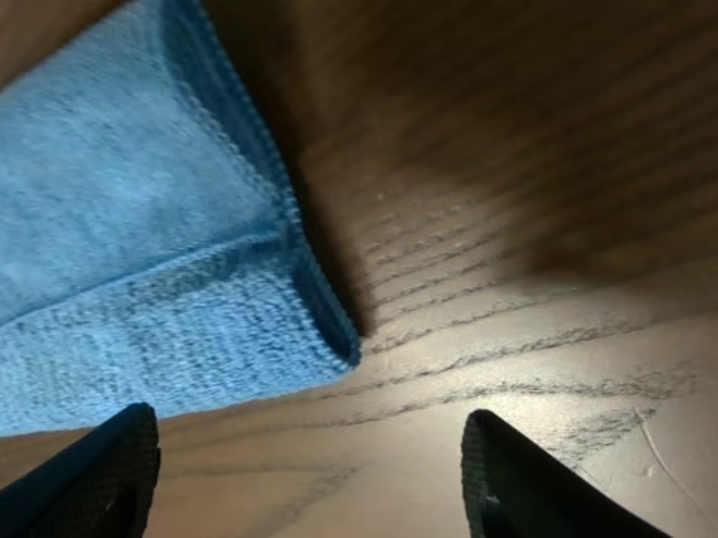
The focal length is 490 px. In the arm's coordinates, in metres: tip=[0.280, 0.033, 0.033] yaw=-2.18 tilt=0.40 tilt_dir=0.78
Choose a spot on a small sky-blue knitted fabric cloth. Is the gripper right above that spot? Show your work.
Small sky-blue knitted fabric cloth: pixel (78, 269)
Spot straight below the gripper: (361, 357)
Gap right in the image ≈ -0.095 m
Gap up in the image ≈ 0.010 m
Image right, in the arm's axes = (cos(yaw), sin(yaw)) = (cos(-2.18), sin(-2.18)) = (-0.572, -0.820)
Image up, in the arm's axes = (-sin(yaw), cos(yaw)) = (0.820, -0.572)
Move = gap right * image right + gap up * image up = -0.095 * (-0.572, -0.820) + 0.010 * (0.820, -0.572) = (0.063, 0.072) m
Goal = tip + move = (0.280, 0.033) + (0.063, 0.072) = (0.343, 0.105) m
Distance to move = sqrt(0.063^2 + 0.072^2) = 0.096 m
Lined up (within 0.02 m)? 0.096 >= 0.02, so no
